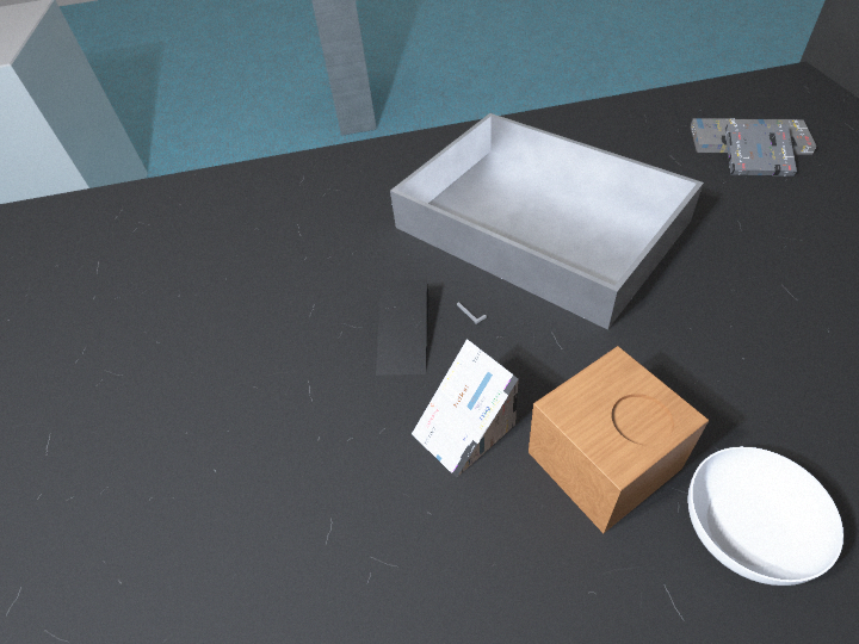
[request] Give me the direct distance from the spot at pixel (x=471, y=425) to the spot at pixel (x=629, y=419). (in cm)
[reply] about 12.5 cm
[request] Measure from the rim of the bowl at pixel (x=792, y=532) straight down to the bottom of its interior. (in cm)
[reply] about 3.2 cm
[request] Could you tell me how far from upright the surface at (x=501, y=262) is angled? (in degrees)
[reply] about 0°
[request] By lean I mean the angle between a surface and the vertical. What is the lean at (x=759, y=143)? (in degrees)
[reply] about 76°
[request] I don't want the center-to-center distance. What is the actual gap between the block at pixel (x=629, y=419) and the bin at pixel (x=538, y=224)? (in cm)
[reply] about 8.3 cm
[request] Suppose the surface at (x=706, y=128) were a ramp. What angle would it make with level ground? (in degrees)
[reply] about 0°
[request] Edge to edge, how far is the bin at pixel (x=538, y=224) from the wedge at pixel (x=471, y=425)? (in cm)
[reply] about 13.6 cm
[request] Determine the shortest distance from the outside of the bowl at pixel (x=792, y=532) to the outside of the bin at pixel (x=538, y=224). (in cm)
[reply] about 16.3 cm
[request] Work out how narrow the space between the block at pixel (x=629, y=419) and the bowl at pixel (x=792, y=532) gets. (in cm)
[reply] about 1.2 cm
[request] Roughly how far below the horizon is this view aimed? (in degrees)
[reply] about 49°
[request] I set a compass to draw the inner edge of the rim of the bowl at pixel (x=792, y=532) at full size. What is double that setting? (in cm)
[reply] about 9.6 cm
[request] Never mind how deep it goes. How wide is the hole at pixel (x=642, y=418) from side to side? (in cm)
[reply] about 4.3 cm
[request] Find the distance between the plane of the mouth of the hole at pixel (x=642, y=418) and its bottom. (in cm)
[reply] about 0.4 cm
